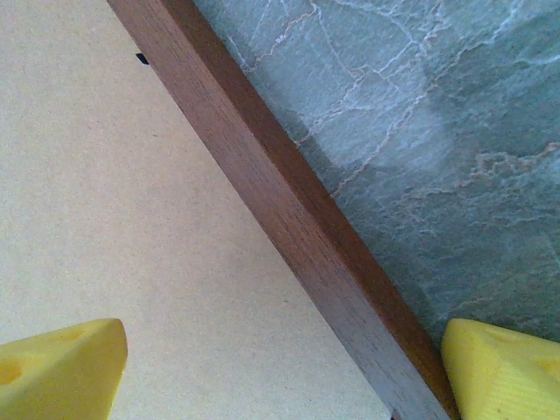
Prompt: Depth to the surface at (262, 276), please. Measure in mm.
Response: 116 millimetres

Prompt: For this image, determine the depth of the surface at (336, 358). Measure in mm.
Response: 110 millimetres

Prompt: What's the camera depth reading for the surface at (13, 308) in mm?
Response: 219 millimetres

Prompt: Distance of the surface at (495, 90) from the lens in mm?
Response: 73 millimetres

Prompt: How far does the camera sit from the surface at (494, 297) in mm?
Response: 85 millimetres

Prompt: What's the z-distance of the surface at (351, 35) from the camera in mm?
Response: 84 millimetres

